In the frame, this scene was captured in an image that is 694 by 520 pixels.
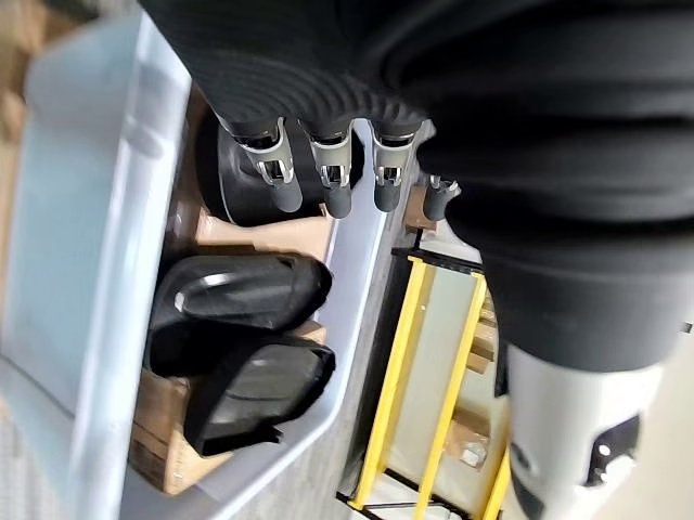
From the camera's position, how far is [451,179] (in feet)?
0.215

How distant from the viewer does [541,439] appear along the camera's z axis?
0.218 ft

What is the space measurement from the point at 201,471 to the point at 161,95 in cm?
38.8

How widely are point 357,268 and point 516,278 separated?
1.594 feet

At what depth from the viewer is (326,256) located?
535 millimetres

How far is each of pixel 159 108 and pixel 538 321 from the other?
209 mm

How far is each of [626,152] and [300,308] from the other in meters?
0.465

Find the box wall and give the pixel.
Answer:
(98,216)

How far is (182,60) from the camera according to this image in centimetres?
7.9

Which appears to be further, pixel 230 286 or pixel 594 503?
pixel 230 286

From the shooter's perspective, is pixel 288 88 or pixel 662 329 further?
pixel 288 88

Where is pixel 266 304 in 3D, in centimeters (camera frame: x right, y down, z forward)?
(-11.1, 3.2, 42.7)

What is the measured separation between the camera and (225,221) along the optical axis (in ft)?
1.023

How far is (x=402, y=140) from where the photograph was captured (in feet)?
0.444

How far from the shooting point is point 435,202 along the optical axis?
159 mm

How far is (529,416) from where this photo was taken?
0.068 m

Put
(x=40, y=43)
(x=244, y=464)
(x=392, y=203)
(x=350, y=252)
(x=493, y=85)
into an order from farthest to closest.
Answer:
(x=350, y=252)
(x=244, y=464)
(x=40, y=43)
(x=392, y=203)
(x=493, y=85)

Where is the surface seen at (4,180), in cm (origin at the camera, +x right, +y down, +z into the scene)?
(-34.1, -9.7, 32.7)
